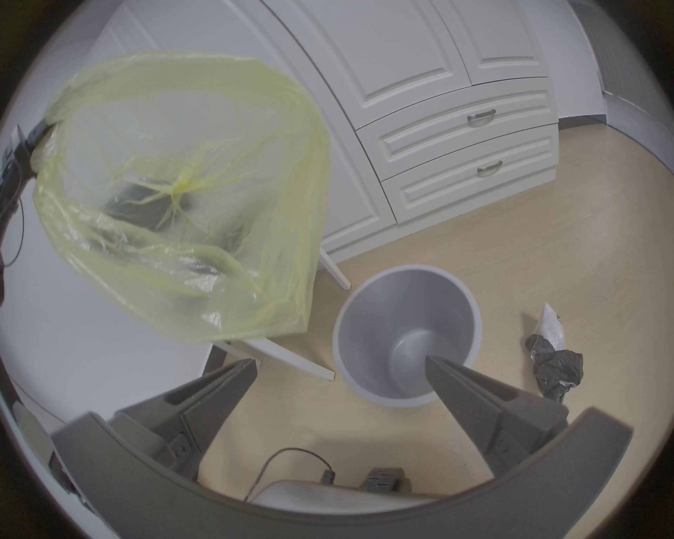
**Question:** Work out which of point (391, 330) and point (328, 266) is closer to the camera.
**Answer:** Point (391, 330) is closer to the camera.

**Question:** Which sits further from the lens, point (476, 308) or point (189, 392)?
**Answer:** Farther: point (476, 308)

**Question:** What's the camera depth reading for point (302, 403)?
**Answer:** Roughly 47.9 cm from the viewpoint.

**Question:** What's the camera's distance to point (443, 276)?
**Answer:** That's 26.5 cm.

